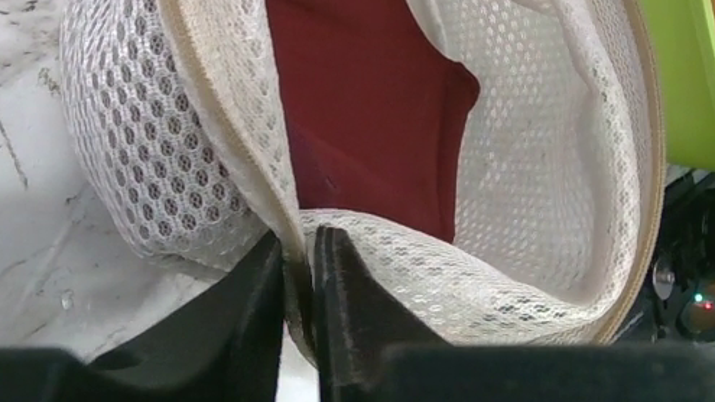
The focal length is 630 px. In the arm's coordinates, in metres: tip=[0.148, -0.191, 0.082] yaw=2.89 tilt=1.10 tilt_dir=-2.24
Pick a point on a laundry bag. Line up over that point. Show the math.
Laundry bag: at (540, 185)
Spot straight below the gripper: (166, 230)
Error right in the image ≈ 0.085 m
Error up in the image ≈ 0.015 m
Image right, in the arm's axes = (cos(yaw), sin(yaw)) = (cos(2.89), sin(2.89)) = (-0.969, 0.249)
Image up, in the arm's axes = (-sin(yaw), cos(yaw)) = (-0.249, -0.969)
Move = error right * image right + error up * image up = 0.085 * (-0.969, 0.249) + 0.015 * (-0.249, -0.969) = (-0.086, 0.007) m
Target = tip + move = (0.148, -0.191) + (-0.086, 0.007) = (0.062, -0.184) m
Distance to move = sqrt((-0.086)^2 + 0.007^2) = 0.086 m
Lined up before the move (within 0.02 m)? 0.086 >= 0.02, so no
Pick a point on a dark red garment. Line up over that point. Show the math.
Dark red garment: at (379, 99)
Spot straight below the gripper: (166, 230)
Error right in the image ≈ 0.062 m
Error up in the image ≈ 0.046 m
Image right, in the arm's axes = (cos(yaw), sin(yaw)) = (cos(2.89), sin(2.89)) = (-0.969, 0.249)
Image up, in the arm's axes = (-sin(yaw), cos(yaw)) = (-0.249, -0.969)
Move = error right * image right + error up * image up = 0.062 * (-0.969, 0.249) + 0.046 * (-0.249, -0.969) = (-0.072, -0.029) m
Target = tip + move = (0.148, -0.191) + (-0.072, -0.029) = (0.076, -0.220) m
Distance to move = sqrt((-0.072)^2 + (-0.029)^2) = 0.078 m
Lined up before the move (within 0.02 m)? 0.078 >= 0.02, so no
